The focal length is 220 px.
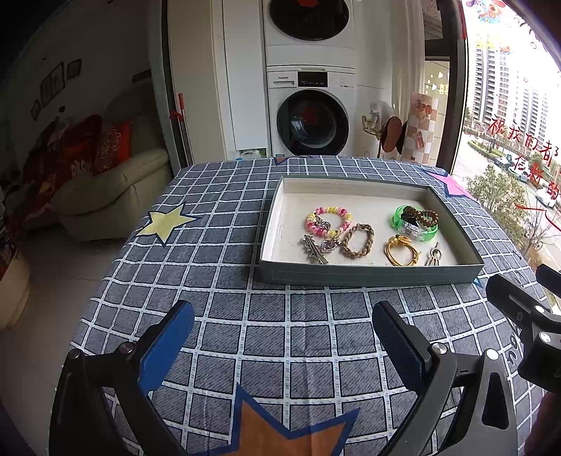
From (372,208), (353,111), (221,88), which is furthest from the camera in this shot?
(353,111)

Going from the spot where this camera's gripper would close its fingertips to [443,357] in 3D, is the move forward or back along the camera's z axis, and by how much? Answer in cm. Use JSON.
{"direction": "back", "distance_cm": 7.5}

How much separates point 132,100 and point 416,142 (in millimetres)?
1992

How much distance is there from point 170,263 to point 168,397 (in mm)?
177

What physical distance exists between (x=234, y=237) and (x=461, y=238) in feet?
1.11

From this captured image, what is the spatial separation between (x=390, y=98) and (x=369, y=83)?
19.3 cm

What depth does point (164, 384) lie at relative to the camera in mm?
145

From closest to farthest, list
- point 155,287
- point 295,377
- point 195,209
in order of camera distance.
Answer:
point 295,377, point 155,287, point 195,209

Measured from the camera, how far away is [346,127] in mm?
1113

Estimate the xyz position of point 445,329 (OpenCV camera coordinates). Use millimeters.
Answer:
(175, 96, 170)

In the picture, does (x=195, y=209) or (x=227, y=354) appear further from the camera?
(x=195, y=209)

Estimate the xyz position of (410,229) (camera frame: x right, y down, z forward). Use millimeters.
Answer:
(183, -14, 272)

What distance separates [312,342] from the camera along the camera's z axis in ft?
0.60

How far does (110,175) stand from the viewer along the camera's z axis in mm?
818

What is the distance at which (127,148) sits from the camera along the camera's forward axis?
1142 millimetres

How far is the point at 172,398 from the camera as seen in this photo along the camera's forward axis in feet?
0.45

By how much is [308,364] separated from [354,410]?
0.06 m

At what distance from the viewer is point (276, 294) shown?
226 mm

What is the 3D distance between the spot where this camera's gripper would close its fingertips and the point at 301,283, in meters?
0.10

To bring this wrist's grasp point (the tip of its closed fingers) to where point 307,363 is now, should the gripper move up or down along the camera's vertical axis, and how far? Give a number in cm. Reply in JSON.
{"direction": "down", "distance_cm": 7.2}

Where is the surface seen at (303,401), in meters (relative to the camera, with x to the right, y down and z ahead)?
(0.017, 0.131, 0.140)

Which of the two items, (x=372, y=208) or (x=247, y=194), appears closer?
(x=372, y=208)

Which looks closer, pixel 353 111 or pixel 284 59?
pixel 284 59

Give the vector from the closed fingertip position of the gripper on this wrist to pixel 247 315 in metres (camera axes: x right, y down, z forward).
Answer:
(-0.035, 0.042, 0.077)

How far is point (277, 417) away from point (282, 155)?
59.91 inches

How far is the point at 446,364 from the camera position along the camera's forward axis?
2.05 inches

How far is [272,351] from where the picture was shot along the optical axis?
0.18 meters
